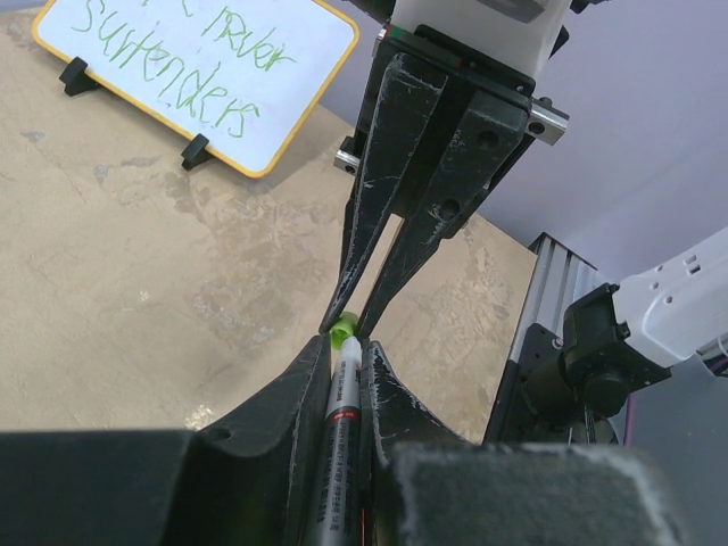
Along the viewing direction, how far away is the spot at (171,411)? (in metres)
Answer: ~0.328 metres
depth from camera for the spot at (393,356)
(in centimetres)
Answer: ~43.9 centimetres
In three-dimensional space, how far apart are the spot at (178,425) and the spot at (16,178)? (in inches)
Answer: ~10.7 inches
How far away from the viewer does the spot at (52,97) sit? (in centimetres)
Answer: ~46.1 centimetres
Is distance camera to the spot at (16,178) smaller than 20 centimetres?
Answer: no
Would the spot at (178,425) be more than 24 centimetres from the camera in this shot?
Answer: yes
